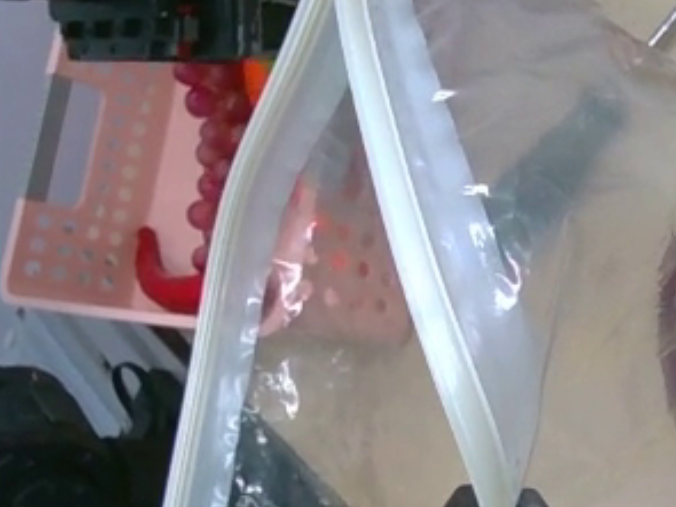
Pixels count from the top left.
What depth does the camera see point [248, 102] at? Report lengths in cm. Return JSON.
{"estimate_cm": 56.4}

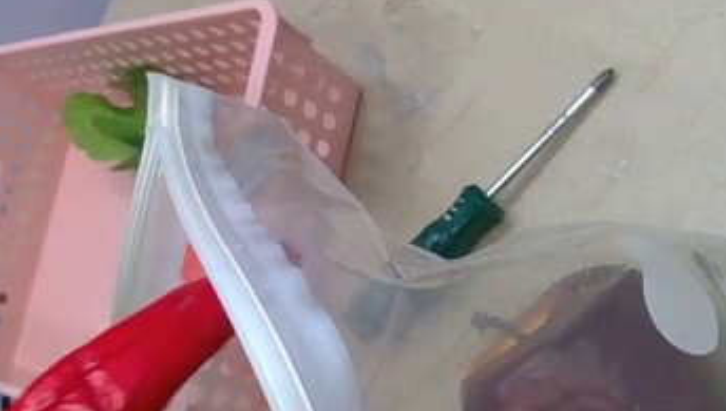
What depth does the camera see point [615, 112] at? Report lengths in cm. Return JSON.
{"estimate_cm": 39.5}

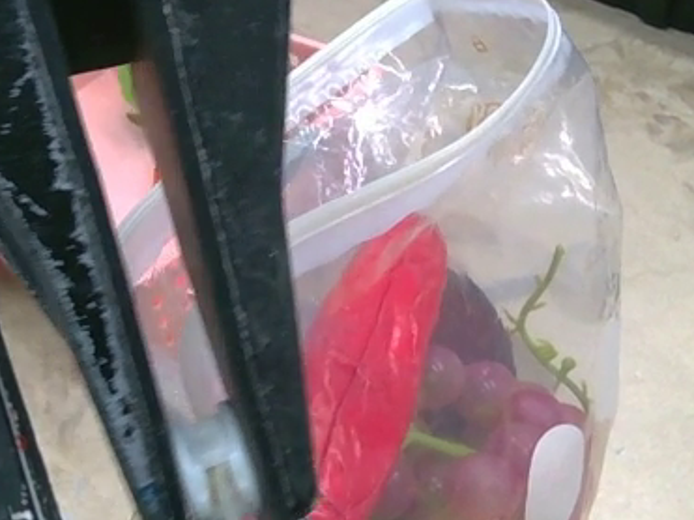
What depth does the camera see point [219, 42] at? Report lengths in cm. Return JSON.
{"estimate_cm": 8.1}

